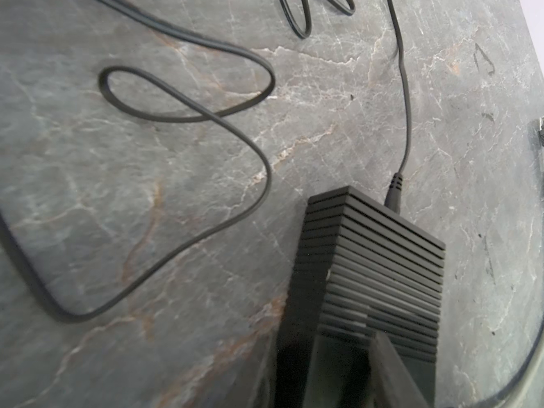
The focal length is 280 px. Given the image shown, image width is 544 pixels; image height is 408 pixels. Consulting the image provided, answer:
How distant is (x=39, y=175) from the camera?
8.8 cm

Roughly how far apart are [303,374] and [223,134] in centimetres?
8.4

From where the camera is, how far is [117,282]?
3.59 inches

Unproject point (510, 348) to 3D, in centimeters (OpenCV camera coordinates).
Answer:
(18.1, 10.3, 18.6)

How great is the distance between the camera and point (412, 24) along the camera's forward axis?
0.645ft

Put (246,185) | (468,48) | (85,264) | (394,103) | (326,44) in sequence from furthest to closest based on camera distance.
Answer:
(468,48) > (394,103) > (326,44) > (246,185) > (85,264)

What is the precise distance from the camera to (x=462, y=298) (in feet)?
0.551

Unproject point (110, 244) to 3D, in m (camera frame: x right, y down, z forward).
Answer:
(-0.047, 0.011, 0.092)

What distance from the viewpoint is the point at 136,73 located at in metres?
0.095

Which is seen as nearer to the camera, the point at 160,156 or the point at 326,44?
the point at 160,156

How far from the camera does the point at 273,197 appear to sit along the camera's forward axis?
11.8 centimetres

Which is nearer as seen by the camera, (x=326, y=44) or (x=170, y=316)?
(x=170, y=316)

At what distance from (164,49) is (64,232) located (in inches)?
2.63

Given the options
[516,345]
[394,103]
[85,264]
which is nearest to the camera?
[85,264]

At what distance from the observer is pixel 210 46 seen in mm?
117

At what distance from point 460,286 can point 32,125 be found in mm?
221

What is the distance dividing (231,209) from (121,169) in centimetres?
3.7

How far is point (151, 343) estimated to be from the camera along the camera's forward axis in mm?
92

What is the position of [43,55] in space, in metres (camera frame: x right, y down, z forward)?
(-0.066, -0.041, 0.093)

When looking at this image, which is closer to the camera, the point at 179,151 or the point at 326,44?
the point at 179,151

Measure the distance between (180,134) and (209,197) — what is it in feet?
0.076

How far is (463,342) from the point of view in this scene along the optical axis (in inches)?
6.32

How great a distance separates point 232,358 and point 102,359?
0.122 ft
